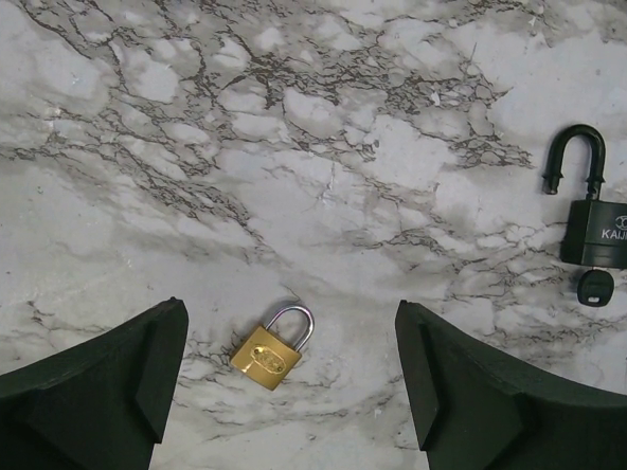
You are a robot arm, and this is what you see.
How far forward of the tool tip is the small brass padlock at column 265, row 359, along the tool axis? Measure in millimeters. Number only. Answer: 40
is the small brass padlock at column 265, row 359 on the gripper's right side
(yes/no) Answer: No.
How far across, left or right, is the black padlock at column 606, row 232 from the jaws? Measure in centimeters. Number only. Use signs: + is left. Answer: -21.9
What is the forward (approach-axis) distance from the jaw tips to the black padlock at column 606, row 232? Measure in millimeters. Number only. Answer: 122
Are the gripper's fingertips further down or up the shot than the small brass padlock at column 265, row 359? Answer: Up.
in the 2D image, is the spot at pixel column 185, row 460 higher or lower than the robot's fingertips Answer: Lower.
